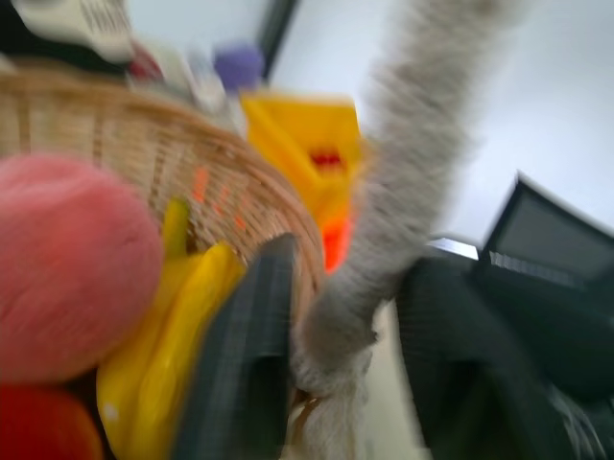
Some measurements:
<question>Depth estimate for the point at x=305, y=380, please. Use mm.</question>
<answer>About 90 mm.</answer>
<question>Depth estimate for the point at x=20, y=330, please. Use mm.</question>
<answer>About 96 mm.</answer>
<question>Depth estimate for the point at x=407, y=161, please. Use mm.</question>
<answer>About 69 mm.</answer>
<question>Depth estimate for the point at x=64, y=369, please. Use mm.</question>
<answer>About 106 mm.</answer>
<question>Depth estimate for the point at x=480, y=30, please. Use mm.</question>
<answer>About 62 mm.</answer>
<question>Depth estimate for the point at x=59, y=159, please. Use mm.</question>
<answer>About 115 mm.</answer>
